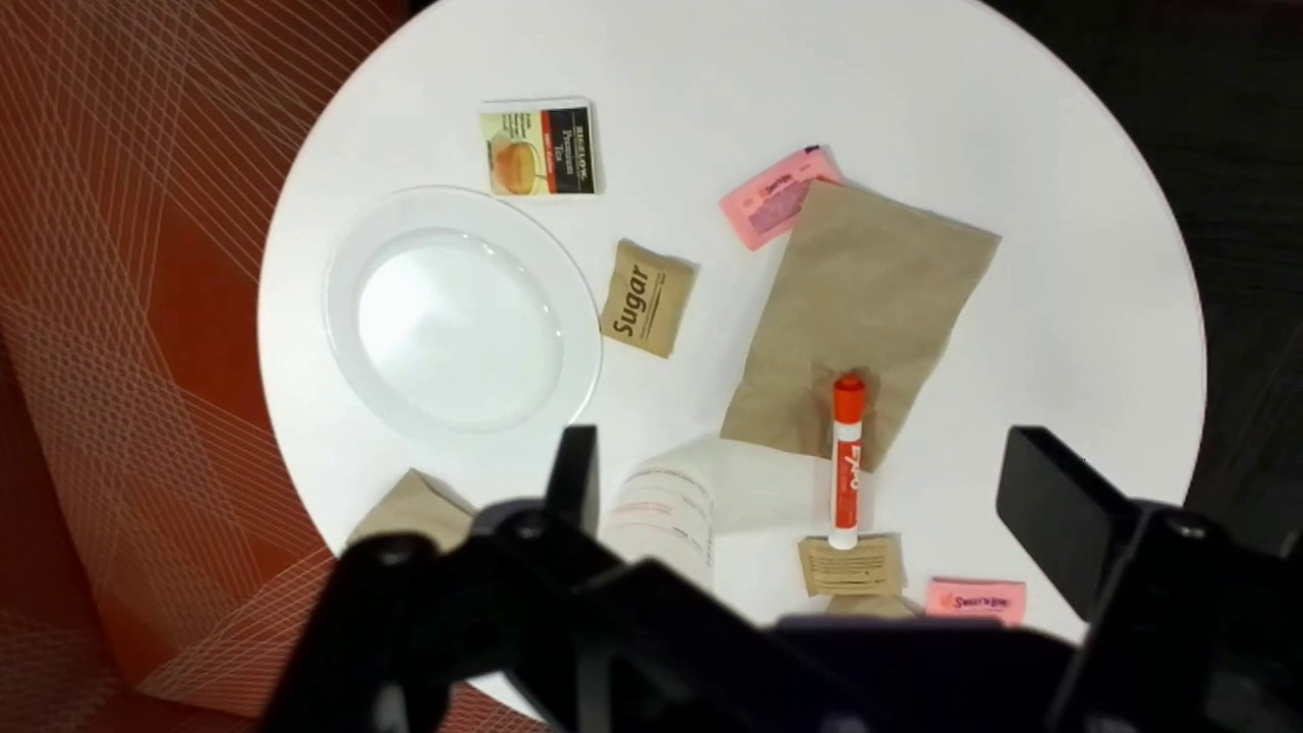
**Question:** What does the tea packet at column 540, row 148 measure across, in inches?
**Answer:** 2.5

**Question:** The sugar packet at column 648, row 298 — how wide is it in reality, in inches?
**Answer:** 1.8

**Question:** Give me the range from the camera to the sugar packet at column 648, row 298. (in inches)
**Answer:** 17.5

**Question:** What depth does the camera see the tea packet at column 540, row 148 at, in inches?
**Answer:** 16.4

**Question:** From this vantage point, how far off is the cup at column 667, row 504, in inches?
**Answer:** 17.5

